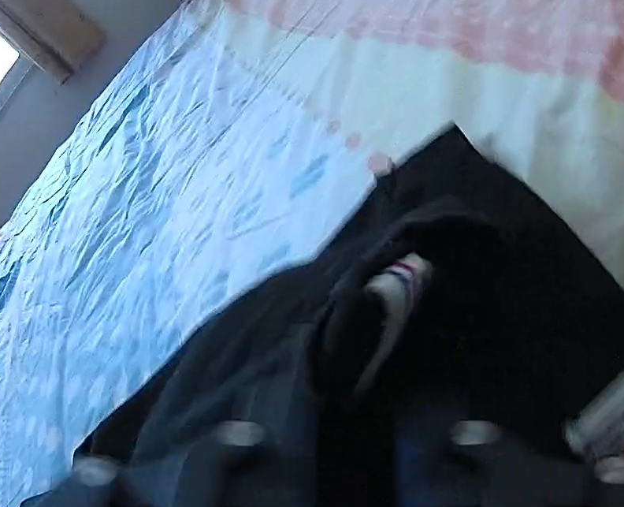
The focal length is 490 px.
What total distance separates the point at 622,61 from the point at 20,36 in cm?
236.2

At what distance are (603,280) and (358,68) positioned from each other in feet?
0.766

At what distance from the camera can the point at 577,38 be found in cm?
14.6

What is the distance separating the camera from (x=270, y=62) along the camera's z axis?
0.500 m

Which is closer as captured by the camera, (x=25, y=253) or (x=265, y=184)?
(x=265, y=184)

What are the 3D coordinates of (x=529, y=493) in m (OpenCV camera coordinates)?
(0.033, 0.038, 0.063)

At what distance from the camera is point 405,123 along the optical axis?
8.51 inches

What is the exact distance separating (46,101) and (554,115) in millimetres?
2485

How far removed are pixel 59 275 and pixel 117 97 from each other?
2.168ft

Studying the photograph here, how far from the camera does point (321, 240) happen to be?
22.0 centimetres

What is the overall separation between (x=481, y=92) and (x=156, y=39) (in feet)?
4.194

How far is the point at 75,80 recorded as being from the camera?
2069 mm

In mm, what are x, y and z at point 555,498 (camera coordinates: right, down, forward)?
(37, 39, 62)

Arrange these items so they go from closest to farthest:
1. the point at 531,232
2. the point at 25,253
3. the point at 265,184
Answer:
the point at 531,232 < the point at 265,184 < the point at 25,253

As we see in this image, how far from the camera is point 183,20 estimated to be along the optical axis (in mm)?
1058

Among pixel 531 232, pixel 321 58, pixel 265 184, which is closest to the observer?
pixel 531 232

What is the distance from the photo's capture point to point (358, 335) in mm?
99

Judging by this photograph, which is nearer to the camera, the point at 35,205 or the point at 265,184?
the point at 265,184

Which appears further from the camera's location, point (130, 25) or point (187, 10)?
point (130, 25)

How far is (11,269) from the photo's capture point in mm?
953

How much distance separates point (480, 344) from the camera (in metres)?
0.110

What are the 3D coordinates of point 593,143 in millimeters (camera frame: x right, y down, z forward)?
(83, -31, 123)

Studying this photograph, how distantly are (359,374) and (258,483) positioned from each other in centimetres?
3.5
